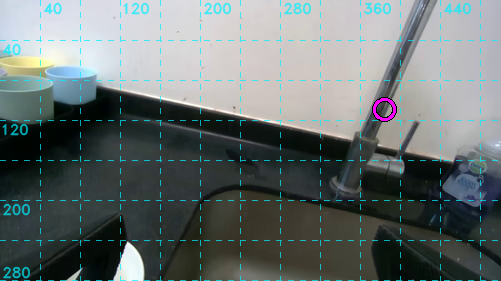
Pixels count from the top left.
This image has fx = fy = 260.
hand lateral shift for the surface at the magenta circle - right 182 millimeters
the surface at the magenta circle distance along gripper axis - 267 millimeters
